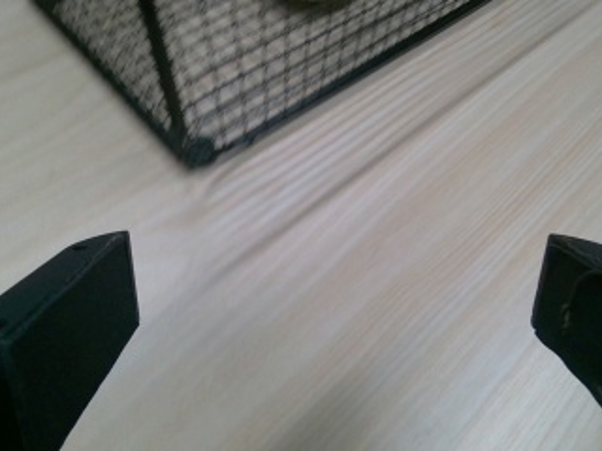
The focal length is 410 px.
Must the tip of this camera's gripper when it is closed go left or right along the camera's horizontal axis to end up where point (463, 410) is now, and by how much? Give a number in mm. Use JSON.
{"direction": "right", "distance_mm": 57}

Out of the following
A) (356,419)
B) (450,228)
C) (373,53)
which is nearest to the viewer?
(356,419)

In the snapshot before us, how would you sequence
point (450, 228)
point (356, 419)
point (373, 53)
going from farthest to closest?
point (373, 53), point (450, 228), point (356, 419)

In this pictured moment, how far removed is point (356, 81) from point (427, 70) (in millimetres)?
50

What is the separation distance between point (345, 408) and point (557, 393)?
0.295 ft

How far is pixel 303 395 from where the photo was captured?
16.4 centimetres

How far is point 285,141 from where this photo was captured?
0.764 ft

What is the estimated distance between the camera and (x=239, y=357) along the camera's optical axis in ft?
0.56

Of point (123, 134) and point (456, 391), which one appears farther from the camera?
point (123, 134)

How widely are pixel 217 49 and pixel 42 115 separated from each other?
0.12 meters

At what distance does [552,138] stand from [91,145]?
0.27 m

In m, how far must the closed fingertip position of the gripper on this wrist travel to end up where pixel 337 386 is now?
0.08

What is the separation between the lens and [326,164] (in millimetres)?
225

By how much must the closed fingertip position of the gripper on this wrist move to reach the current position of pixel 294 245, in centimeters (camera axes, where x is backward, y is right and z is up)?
(-8.6, -1.2, -0.2)

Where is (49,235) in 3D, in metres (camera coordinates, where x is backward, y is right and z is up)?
(-0.198, -0.123, -0.005)

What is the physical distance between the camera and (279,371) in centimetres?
16.9

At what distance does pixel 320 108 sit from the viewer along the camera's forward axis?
0.25 m

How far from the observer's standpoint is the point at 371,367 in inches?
6.69

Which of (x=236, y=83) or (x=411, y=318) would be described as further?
(x=236, y=83)

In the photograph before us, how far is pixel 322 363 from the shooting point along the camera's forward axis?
17.0 cm

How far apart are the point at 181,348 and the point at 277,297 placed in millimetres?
46

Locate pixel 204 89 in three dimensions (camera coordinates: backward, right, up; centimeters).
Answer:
(-25.0, -6.0, 8.4)

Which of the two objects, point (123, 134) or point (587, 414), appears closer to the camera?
point (587, 414)

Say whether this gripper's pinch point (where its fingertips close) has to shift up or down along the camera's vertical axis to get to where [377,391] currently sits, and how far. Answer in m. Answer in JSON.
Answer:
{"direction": "down", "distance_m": 0.060}

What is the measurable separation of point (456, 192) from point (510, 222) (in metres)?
0.03

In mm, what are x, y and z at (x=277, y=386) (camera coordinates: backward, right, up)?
(-165, -10, -65)

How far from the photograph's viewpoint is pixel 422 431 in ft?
0.52
